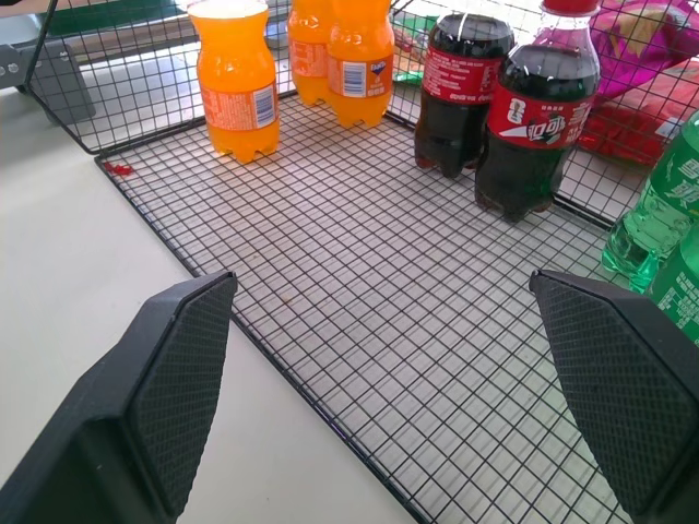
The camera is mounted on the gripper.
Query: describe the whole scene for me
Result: Two dark gripper fingers with textured pads are open over a black wire mesh basket on a pale surface. Along the far side of the basket are bottles of orange drink and dark cola with red labels, with green bottles at the right. Shiny pink and red packaging is visible behind the mesh at the upper right.
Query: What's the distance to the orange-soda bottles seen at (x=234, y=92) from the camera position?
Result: 33.1 centimetres
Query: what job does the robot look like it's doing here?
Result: It looks like it's picking or placing drink bottles in a wire mesh basket, though the gripper isn't holding anything right now.
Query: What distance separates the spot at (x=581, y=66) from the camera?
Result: 25.6 centimetres
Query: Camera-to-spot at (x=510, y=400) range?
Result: 23.3 centimetres
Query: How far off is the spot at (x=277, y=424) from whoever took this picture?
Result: 21.7 centimetres
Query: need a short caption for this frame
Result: A gripper reaches over a black wire basket holding bottles of soft drinks.
